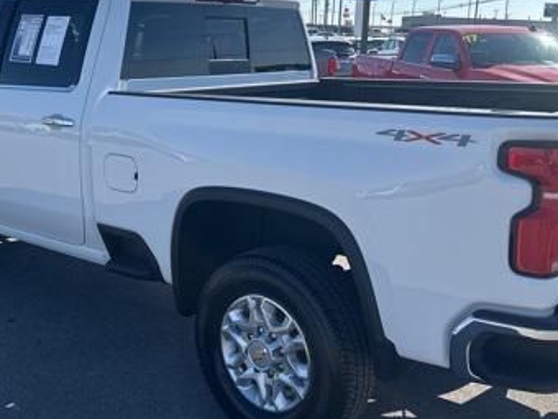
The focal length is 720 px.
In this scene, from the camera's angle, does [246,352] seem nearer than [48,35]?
Yes

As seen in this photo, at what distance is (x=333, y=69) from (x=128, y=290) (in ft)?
13.3

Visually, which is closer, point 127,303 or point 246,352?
point 246,352

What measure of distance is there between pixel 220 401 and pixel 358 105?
5.09ft

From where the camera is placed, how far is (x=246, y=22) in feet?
15.1

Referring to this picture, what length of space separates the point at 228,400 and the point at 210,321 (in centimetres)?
36

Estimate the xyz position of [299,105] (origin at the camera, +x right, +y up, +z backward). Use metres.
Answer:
(0.08, 0.41, -2.87)

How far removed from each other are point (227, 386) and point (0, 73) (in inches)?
92.0

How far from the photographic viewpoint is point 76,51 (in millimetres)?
3854

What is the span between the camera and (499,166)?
2351 millimetres

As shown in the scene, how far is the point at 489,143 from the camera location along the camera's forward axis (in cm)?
235

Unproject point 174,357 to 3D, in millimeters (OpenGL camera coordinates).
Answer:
(-585, -821, -4074)

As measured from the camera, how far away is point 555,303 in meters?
2.46

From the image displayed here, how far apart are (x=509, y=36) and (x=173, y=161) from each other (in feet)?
27.6

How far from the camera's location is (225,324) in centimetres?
332

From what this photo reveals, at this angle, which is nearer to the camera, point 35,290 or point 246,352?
point 246,352

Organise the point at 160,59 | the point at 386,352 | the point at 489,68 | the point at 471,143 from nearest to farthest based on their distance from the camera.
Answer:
the point at 471,143, the point at 386,352, the point at 160,59, the point at 489,68

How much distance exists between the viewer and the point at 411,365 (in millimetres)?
2960

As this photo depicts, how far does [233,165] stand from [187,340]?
160 centimetres

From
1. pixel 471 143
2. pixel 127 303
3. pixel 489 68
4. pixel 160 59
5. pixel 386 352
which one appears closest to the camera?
pixel 471 143

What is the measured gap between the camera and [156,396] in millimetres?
3625

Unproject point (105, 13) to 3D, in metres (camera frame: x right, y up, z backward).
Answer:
(-0.93, 1.04, -3.77)

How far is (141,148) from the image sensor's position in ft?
11.2
